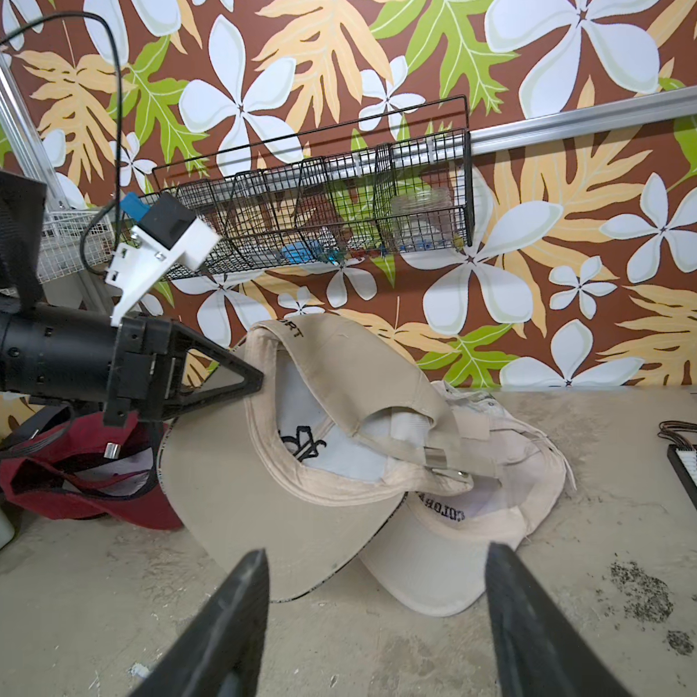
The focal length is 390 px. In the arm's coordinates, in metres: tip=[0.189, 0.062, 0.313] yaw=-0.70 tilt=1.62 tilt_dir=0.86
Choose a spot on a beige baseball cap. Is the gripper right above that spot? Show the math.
Beige baseball cap: at (253, 483)
Going straight down, the gripper lands: below the image
Error right in the image ≈ -0.126 m
Error up in the image ≈ 0.184 m
Image right, in the arm's axes = (cos(yaw), sin(yaw)) = (cos(-0.70), sin(-0.70)) = (0.765, -0.644)
Image up, in the arm's axes = (-sin(yaw), cos(yaw)) = (0.644, 0.765)
Move = error right × image right + error up × image up = -0.126 × (0.765, -0.644) + 0.184 × (0.644, 0.765) = (0.022, 0.222) m
New position = tip + move = (0.189, 0.062) + (0.022, 0.222) = (0.211, 0.284) m
Length of the move = √(0.022² + 0.222²) = 0.223 m
Lined up (within 0.02 m)? 0.223 ≥ 0.02, so no
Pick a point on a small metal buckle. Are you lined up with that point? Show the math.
Small metal buckle: at (446, 472)
Going straight down, the gripper lands: below the image
Error right in the image ≈ 0.032 m
Error up in the image ≈ 0.202 m
Image right, in the arm's axes = (cos(yaw), sin(yaw)) = (cos(-0.70), sin(-0.70)) = (0.765, -0.644)
Image up, in the arm's axes = (-sin(yaw), cos(yaw)) = (0.644, 0.765)
Move = error right × image right + error up × image up = 0.032 × (0.765, -0.644) + 0.202 × (0.644, 0.765) = (0.155, 0.134) m
New position = tip + move = (0.189, 0.062) + (0.155, 0.134) = (0.344, 0.196) m
Length of the move = √(0.155² + 0.134²) = 0.205 m
Lined up (within 0.02 m)? 0.205 ≥ 0.02, so no
